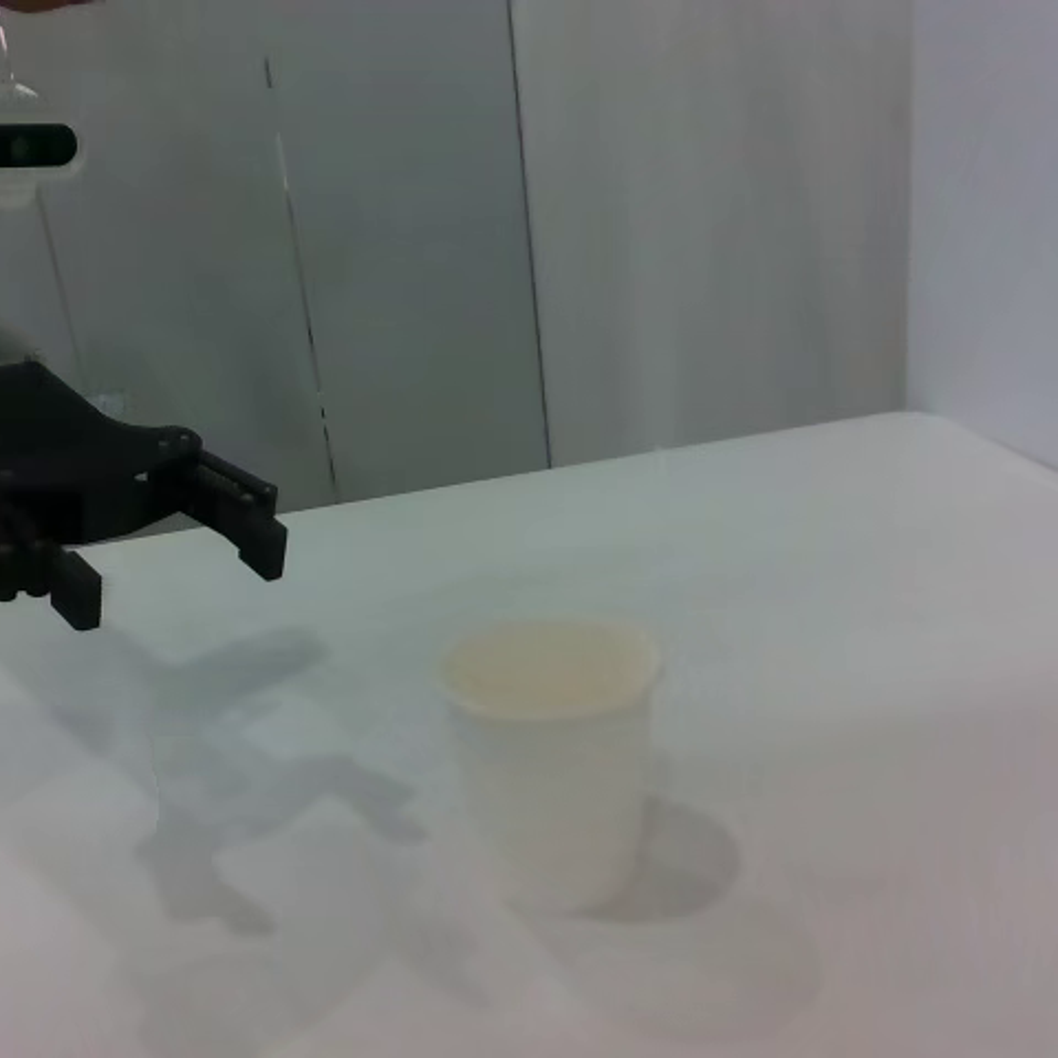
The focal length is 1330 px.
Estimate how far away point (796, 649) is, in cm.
60.2
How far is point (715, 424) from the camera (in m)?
1.592
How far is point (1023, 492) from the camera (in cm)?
73.7
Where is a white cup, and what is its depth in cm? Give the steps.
Location: (552, 717)
Edges: (552, 622), (552, 911)
Size in pixels = 911 - 622 = 289 px
True size: about 9.7 cm
Depth = focal length * true size / size in pixels = 1330 * 9.7 / 289 = 44.6 cm
